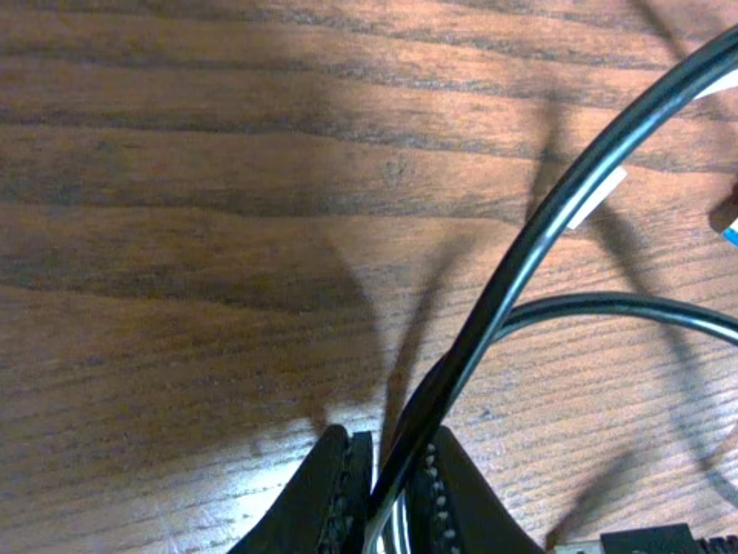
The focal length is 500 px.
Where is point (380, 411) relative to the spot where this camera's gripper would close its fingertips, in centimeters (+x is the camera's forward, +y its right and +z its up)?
(1.9, 0.0, 0.3)

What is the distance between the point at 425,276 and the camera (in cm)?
11.5

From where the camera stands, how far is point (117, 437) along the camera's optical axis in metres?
0.10

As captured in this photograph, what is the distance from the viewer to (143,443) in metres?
0.10

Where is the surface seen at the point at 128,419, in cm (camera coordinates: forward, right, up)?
(9.9, -4.7, -2.8)

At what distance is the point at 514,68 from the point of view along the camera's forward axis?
11.8 cm

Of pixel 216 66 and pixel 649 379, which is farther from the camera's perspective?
pixel 649 379

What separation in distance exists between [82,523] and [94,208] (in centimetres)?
6.1

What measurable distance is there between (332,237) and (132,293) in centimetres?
4.1

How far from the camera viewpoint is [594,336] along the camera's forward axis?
0.13m

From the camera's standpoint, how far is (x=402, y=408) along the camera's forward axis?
4.54 inches

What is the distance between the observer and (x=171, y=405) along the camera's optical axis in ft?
0.33

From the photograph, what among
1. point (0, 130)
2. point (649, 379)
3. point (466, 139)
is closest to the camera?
point (0, 130)

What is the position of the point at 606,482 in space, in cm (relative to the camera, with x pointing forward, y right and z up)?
(13.4, 6.6, -5.7)

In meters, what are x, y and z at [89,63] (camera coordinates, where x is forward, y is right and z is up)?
(0.093, -0.051, 0.039)

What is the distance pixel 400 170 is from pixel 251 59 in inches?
1.50

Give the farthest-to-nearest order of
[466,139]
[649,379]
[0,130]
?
[649,379] → [466,139] → [0,130]

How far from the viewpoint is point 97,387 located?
0.10 meters

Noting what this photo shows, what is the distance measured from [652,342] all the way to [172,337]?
0.12 m

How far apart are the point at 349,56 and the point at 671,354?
118 mm

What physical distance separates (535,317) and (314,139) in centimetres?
6.7

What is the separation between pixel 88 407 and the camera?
97 millimetres

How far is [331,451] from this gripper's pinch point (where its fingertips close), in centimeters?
1.8

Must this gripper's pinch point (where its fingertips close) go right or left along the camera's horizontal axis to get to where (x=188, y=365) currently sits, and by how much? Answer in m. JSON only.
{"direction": "left", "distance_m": 0.039}

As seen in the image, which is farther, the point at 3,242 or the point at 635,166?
the point at 635,166

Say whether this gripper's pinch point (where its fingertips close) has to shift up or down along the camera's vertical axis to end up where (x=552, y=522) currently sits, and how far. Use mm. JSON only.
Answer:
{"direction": "down", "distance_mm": 31}

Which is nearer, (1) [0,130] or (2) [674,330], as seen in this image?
(1) [0,130]
